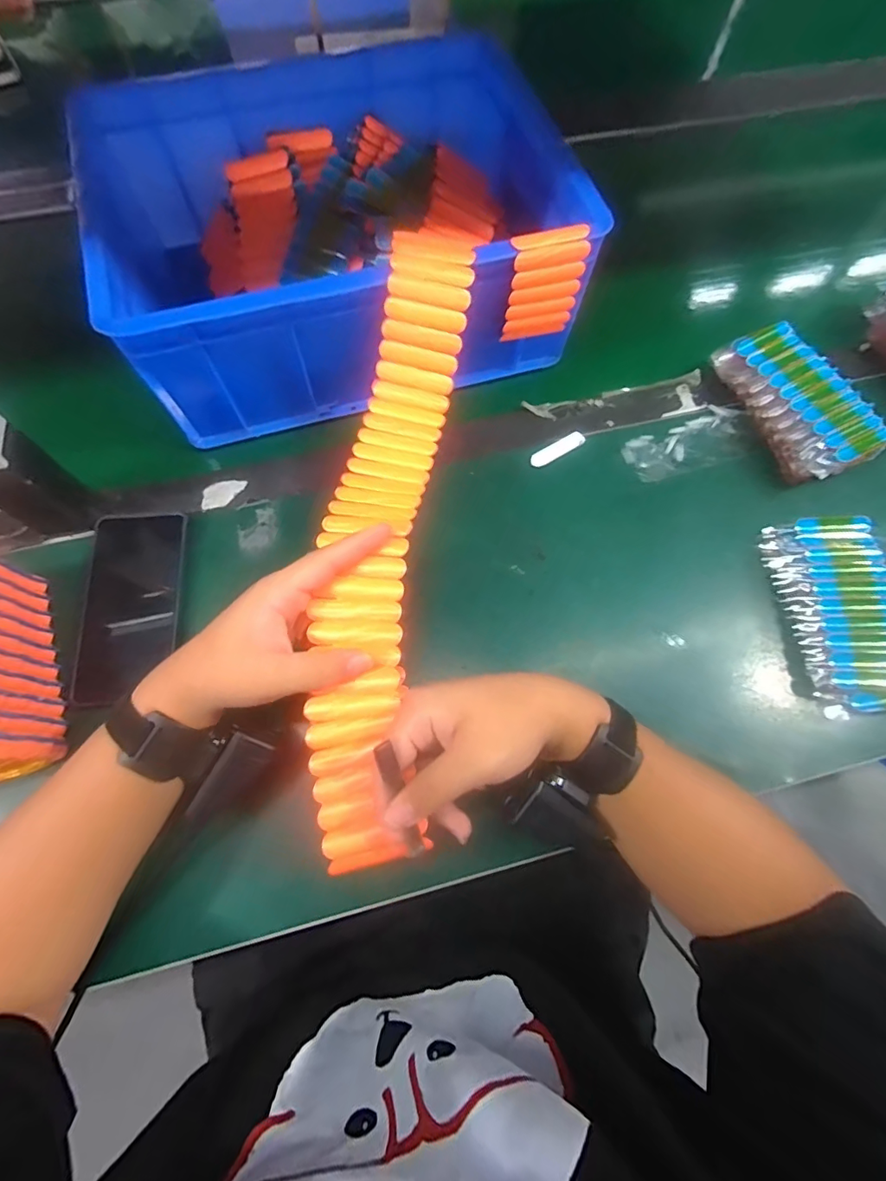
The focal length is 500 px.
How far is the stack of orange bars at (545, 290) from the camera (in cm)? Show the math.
Edges: (552, 229), (541, 336)
Actual span ≈ 9.2 cm
Apparent span = √((552 − 541)² + (336 − 229)²) = 108 px
Distance = focal length × actual span / apparent span = 500 × 9.2 / 108 = 42.6 cm
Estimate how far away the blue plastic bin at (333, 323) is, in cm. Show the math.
Edges: (86, 288), (611, 212)
Actual span ≈ 51.7 cm
Apparent span = √((611 − 86)² + (288 − 212)²) = 530 px
Distance = focal length × actual span / apparent span = 500 × 51.7 / 530 = 48.8 cm
